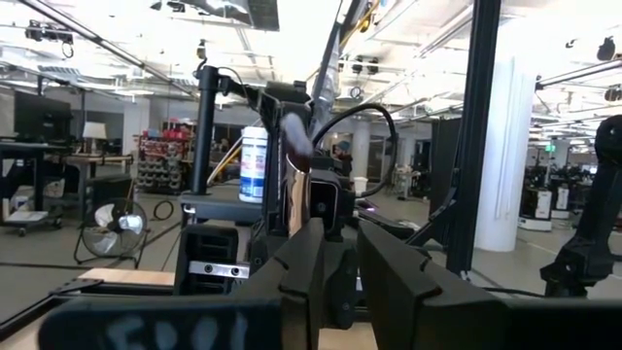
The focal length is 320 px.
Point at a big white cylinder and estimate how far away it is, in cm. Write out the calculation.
Pixel: (254, 134)
Edge pixels: (251, 202), (255, 127)
Apparent size = √((255 − 251)² + (202 − 127)²) = 75 px
Real size ≈ 21.0 cm
Distance = focal length × real size ÷ apparent size = 320 × 21.0 ÷ 75 = 89.6 cm
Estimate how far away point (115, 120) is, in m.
4.886
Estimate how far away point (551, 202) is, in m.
4.937
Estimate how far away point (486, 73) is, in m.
0.539
